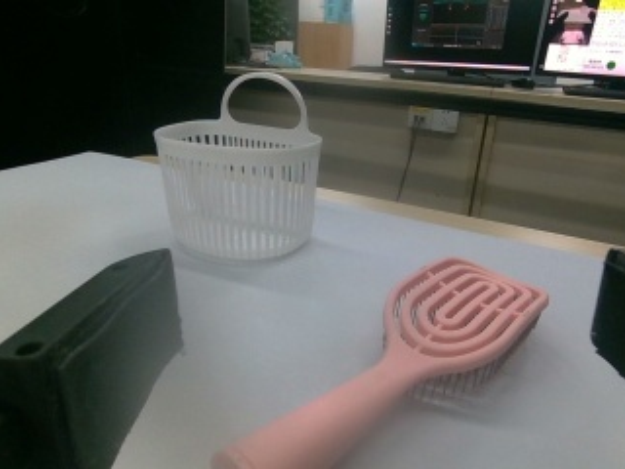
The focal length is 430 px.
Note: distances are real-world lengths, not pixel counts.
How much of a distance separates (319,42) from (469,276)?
2.35m

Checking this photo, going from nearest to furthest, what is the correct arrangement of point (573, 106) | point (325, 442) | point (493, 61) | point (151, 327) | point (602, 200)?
point (151, 327) → point (325, 442) → point (573, 106) → point (602, 200) → point (493, 61)

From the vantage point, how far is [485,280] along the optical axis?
0.27m

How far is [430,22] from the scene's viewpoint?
1660 mm

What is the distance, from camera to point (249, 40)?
2246 millimetres

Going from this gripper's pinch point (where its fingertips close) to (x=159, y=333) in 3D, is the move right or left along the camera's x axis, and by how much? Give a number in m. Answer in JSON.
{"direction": "left", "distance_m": 0.047}

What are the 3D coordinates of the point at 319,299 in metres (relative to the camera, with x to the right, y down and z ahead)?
(0.005, 0.046, 0.298)

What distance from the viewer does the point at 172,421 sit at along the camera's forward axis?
203 millimetres

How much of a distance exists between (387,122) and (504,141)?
40.9cm

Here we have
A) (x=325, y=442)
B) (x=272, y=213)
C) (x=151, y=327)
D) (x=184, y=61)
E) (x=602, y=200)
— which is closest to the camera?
(x=151, y=327)

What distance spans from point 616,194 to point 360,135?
871 millimetres

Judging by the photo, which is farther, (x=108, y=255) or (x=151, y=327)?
(x=108, y=255)

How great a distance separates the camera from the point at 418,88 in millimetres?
1355

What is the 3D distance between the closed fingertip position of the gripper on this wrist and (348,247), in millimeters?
268

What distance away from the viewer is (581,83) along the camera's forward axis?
1474 millimetres

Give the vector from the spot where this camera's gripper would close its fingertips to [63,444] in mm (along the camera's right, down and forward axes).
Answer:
(-51, 19, -53)

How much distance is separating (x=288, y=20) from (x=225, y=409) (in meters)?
2.43

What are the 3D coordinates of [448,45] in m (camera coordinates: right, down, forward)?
(0.547, -0.759, 1.663)

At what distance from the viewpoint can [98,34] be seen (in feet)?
4.49

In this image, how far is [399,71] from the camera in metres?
1.77

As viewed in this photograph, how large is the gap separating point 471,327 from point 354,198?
14.42 inches

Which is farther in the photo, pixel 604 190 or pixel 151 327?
pixel 604 190

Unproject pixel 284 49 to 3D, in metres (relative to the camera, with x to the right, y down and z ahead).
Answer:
(-0.137, -0.917, 2.119)

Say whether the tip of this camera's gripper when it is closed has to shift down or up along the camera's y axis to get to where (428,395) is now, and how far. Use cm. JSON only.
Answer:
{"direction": "down", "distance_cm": 7.5}

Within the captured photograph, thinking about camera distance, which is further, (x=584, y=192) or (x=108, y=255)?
(x=584, y=192)

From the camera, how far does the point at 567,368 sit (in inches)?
9.14

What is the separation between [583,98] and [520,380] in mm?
1211
